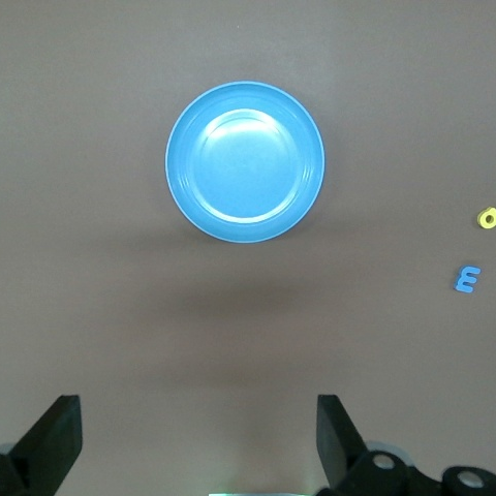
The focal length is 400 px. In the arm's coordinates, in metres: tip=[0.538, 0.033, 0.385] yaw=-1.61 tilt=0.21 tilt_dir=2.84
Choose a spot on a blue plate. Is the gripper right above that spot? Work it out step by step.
Blue plate: at (245, 161)
Where the gripper would land: (232, 217)
Offset right in the picture ≈ 0.017 m
Offset up in the picture ≈ 0.071 m
Picture right, in the arm's axes = (cos(yaw), sin(yaw)) = (cos(-1.61), sin(-1.61)) = (-0.039, -0.999)
Picture up, in the arm's axes = (-sin(yaw), cos(yaw)) = (0.999, -0.039)
Move = offset right × picture right + offset up × picture up = 0.017 × (-0.039, -0.999) + 0.071 × (0.999, -0.039) = (0.070, -0.020) m
Target = tip + move = (0.538, 0.033) + (0.070, -0.020) = (0.608, 0.013) m
Length of the move = √(0.070² + (-0.020)²) = 0.073 m
Lined up (within 0.02 m)? 0.073 ≥ 0.02, so no
